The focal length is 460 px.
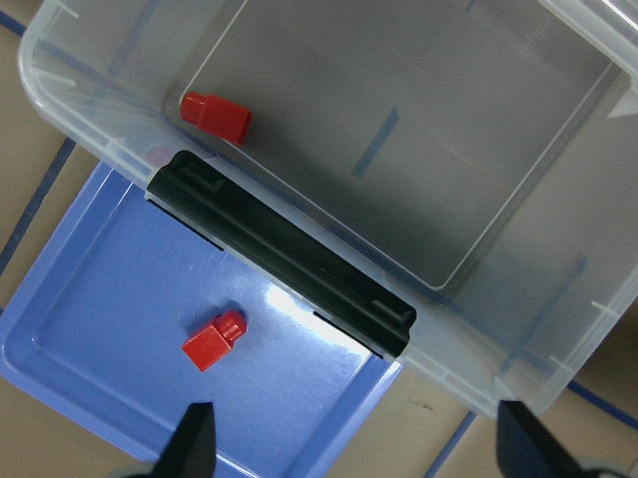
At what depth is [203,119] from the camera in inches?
15.37

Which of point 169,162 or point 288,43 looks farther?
point 288,43

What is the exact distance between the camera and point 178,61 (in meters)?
0.416

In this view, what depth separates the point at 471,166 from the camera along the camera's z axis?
0.440 m

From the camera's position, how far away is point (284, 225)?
0.280 metres

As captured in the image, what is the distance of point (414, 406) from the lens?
1.562ft

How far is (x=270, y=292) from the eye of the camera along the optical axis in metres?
0.453

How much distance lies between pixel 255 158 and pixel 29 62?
20.1 cm

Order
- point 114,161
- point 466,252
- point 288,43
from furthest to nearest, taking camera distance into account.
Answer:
point 466,252 > point 288,43 > point 114,161

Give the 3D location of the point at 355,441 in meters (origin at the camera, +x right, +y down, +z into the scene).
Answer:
(0.038, 0.210, 0.479)

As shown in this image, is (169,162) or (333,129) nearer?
(169,162)

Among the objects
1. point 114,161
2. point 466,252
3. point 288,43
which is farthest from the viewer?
point 466,252

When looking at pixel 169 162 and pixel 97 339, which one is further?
pixel 97 339

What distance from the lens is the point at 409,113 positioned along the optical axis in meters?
0.431

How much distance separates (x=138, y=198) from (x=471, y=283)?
332mm

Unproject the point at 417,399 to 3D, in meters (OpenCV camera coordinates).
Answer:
(0.102, 0.166, 0.475)

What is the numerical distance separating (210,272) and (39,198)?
173 mm

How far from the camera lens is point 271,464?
1.568ft

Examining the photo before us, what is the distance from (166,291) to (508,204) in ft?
1.125

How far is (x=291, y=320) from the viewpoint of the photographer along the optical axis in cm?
45.8

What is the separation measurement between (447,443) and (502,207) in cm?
25.2

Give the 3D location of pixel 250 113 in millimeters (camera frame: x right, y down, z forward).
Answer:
(-60, -110, 403)

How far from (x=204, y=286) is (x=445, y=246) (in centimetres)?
23.9
